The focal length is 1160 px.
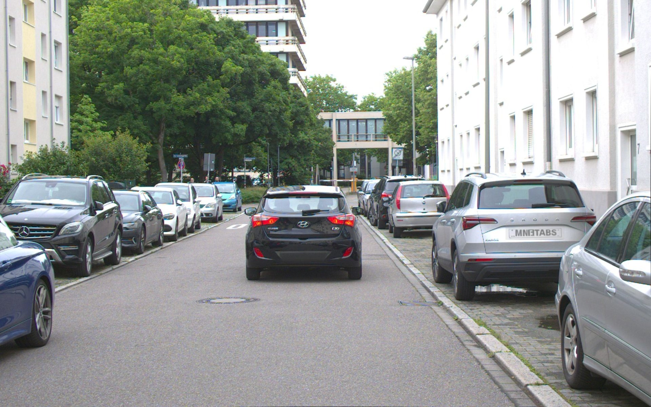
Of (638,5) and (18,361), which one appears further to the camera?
(638,5)

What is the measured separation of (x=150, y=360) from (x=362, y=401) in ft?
8.68

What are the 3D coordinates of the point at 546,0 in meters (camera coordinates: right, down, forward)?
(6.00, -5.32, 31.27)

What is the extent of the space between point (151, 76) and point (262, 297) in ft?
196

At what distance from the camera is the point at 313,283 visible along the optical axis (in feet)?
56.9

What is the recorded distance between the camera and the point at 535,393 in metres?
8.46

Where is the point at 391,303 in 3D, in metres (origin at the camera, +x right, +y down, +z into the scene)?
(0.85, 1.29, 14.59)

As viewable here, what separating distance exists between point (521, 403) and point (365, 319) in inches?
192

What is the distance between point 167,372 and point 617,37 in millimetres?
17376

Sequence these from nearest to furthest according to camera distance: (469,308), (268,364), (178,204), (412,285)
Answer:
(268,364), (469,308), (412,285), (178,204)

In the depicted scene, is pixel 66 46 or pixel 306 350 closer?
pixel 306 350

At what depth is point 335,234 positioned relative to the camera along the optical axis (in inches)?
669

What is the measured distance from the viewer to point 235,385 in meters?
8.73

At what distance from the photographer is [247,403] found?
806 centimetres

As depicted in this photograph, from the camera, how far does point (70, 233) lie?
64.9 ft

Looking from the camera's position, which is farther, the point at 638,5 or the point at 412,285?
the point at 638,5

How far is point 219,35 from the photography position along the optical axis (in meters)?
75.7

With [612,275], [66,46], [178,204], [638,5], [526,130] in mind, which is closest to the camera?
[612,275]

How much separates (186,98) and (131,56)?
15.3 feet

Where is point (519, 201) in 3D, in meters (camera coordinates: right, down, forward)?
(2.37, 0.03, 14.06)

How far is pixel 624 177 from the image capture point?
79.3 feet

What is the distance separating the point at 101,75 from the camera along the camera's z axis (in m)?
78.7

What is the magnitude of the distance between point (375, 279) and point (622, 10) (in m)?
9.76
